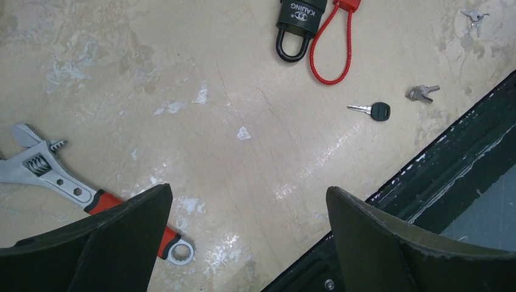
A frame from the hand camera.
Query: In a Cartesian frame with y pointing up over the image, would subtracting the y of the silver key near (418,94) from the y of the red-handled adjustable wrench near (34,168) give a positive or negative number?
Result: Negative.
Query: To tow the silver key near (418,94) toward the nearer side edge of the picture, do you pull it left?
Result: No.
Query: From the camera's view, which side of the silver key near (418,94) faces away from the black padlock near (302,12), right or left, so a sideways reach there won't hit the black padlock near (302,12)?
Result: Right.
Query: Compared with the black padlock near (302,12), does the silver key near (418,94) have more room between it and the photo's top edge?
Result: Yes.
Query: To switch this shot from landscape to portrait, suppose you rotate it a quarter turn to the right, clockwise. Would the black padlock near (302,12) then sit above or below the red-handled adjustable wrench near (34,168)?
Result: Below.
